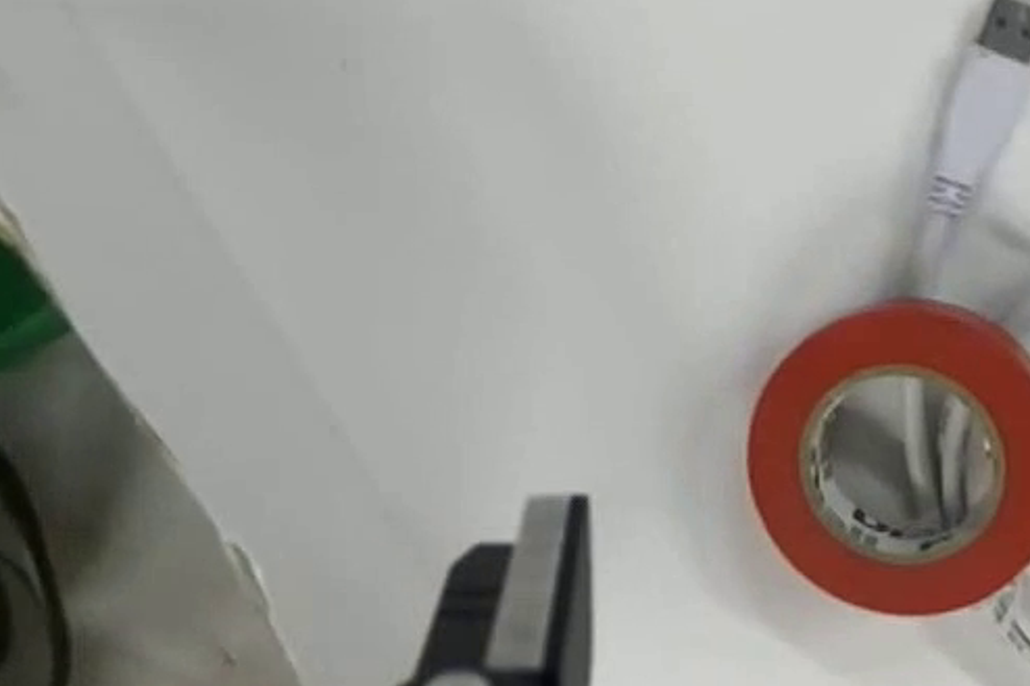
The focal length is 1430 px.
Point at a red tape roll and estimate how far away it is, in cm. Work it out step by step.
Location: (903, 570)
Endpoints: (869, 311), (944, 612)
Span in the image = sqrt((944 - 869)^2 + (612 - 311)^2) = 310 px
Actual span ≈ 6.6 cm
Depth = focal length * actual span / span in the image = 1430 * 6.6 / 310 = 30.4 cm
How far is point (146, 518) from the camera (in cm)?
32.3
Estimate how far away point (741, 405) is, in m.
0.323
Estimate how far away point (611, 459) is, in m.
0.325
